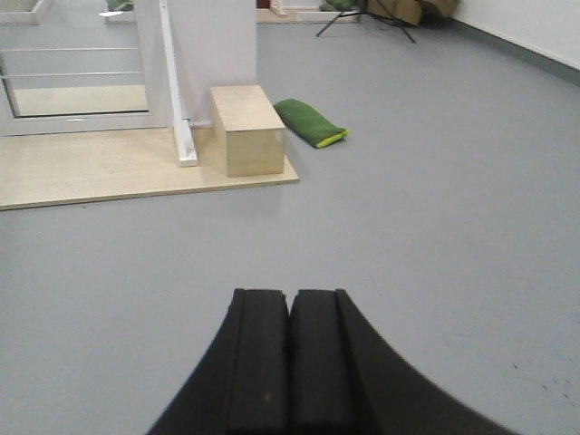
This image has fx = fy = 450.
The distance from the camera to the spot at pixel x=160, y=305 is 1.27 meters.
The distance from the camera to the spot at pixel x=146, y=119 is 2.15 meters.
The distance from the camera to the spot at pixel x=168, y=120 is 2.18 meters.
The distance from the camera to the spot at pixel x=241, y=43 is 2.08 meters.
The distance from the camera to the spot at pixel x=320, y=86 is 2.87 meters.
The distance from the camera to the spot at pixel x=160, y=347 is 1.15 meters.
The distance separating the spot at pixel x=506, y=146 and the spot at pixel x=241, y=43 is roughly 1.39 meters.
